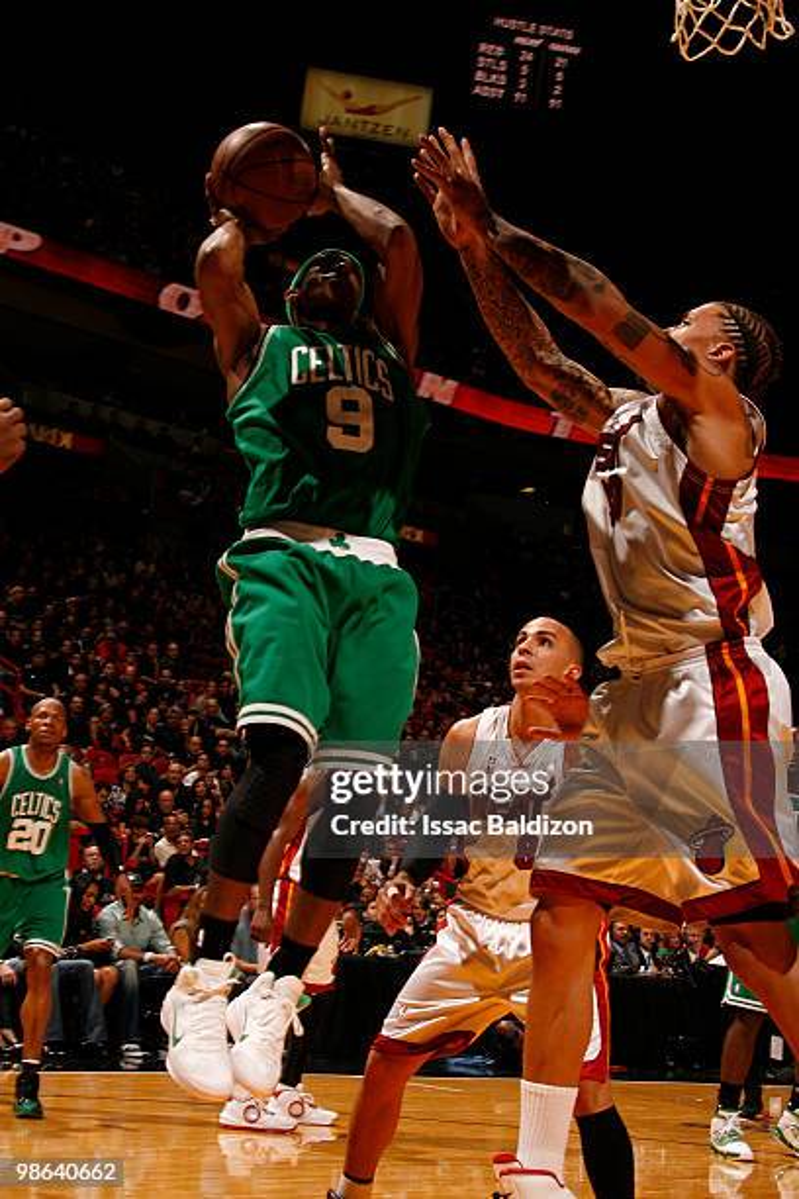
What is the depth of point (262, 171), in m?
4.234
